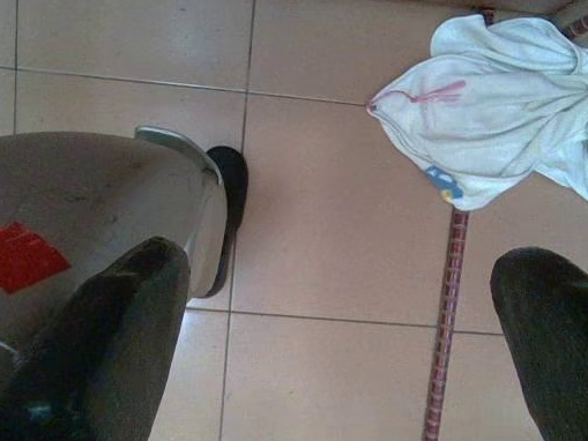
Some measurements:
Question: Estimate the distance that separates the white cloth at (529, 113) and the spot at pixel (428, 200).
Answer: It's about 16.9 centimeters.

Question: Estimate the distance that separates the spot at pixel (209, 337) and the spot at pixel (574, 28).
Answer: It's about 62.0 centimeters.

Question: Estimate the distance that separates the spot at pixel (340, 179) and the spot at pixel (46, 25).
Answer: It's about 42.7 centimeters.

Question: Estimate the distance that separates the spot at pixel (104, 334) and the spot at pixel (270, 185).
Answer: It's about 58.2 centimeters.

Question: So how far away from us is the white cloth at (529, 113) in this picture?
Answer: 60.3 centimeters from the camera.

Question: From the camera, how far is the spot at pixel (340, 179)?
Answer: It's about 64.6 centimeters away.

